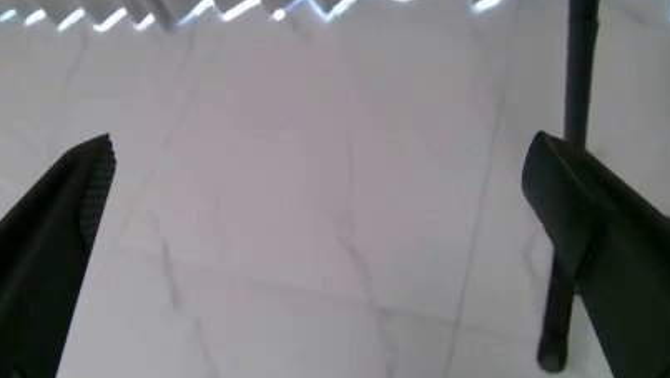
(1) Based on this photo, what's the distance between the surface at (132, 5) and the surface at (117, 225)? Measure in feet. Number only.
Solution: 2.5
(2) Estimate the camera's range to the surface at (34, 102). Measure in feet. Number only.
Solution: 5.4
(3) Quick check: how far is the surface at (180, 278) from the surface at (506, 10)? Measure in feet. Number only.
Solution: 3.2
